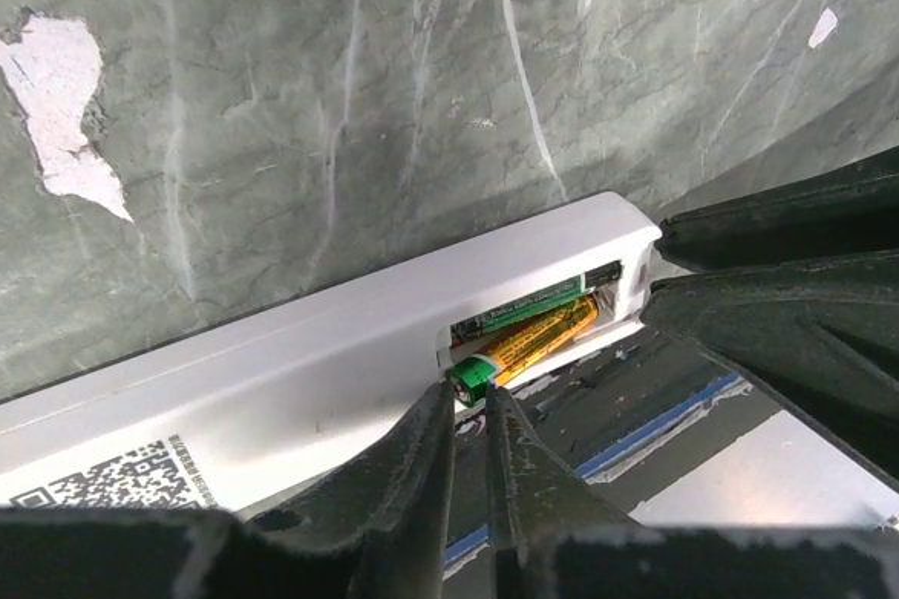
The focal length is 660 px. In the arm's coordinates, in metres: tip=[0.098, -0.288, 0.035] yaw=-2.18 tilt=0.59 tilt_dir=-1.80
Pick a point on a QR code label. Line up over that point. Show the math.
QR code label: at (147, 477)
Spot straight below the gripper: (418, 334)
Gap right in the image ≈ -0.064 m
Gap up in the image ≈ 0.006 m (measured in the arm's xy plane; from this camera angle, the point appears below the landing spot)
Image right, in the arm's axes = (cos(yaw), sin(yaw)) = (cos(-2.18), sin(-2.18)) = (-0.572, -0.820)
Image up, in the arm's axes = (-sin(yaw), cos(yaw)) = (0.820, -0.572)
Move = gap right × image right + gap up × image up = -0.064 × (-0.572, -0.820) + 0.006 × (0.820, -0.572) = (0.042, 0.049) m
Target = tip + move = (0.098, -0.288) + (0.042, 0.049) = (0.140, -0.239) m
Distance to move = √(0.042² + 0.049²) = 0.065 m
Lined up to begin with (within 0.02 m)? 0.065 ≥ 0.02, so no
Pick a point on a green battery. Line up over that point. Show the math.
Green battery: at (558, 293)
Spot straight below the gripper: (418, 334)
Gap right in the image ≈ 0.027 m
Gap up in the image ≈ 0.015 m
Image right, in the arm's axes = (cos(yaw), sin(yaw)) = (cos(-2.18), sin(-2.18)) = (-0.572, -0.820)
Image up, in the arm's axes = (-sin(yaw), cos(yaw)) = (0.820, -0.572)
Move = gap right × image right + gap up × image up = 0.027 × (-0.572, -0.820) + 0.015 × (0.820, -0.572) = (-0.003, -0.031) m
Target = tip + move = (0.098, -0.288) + (-0.003, -0.031) = (0.095, -0.319) m
Distance to move = √((-0.003)² + (-0.031)²) = 0.031 m
Lined up to begin with (within 0.02 m)? 0.031 ≥ 0.02, so no
